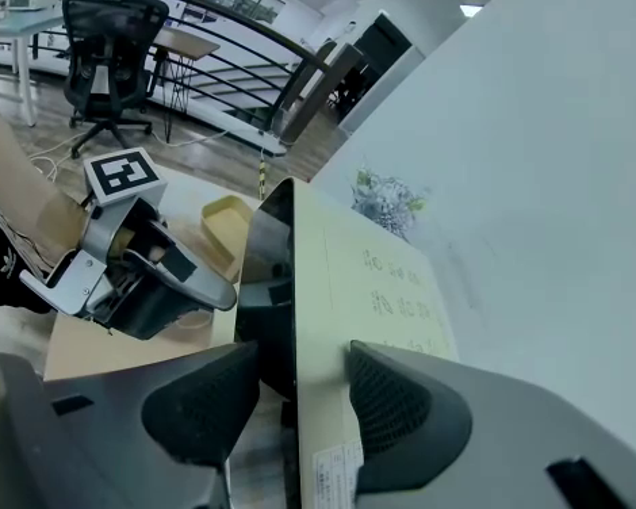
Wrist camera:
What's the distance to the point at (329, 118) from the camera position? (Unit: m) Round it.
3.85 m.

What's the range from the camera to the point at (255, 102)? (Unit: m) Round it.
1.66 m.

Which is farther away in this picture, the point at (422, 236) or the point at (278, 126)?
The point at (278, 126).

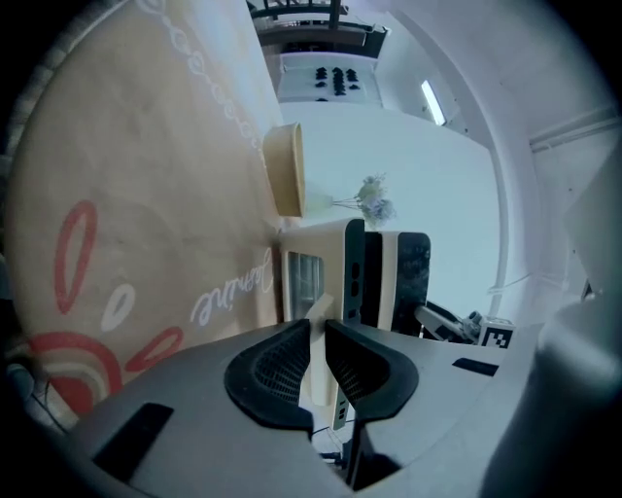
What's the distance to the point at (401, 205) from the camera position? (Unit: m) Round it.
0.59 m.

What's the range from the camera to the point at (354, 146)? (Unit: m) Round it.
0.58 m.

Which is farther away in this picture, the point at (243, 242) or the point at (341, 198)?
The point at (341, 198).

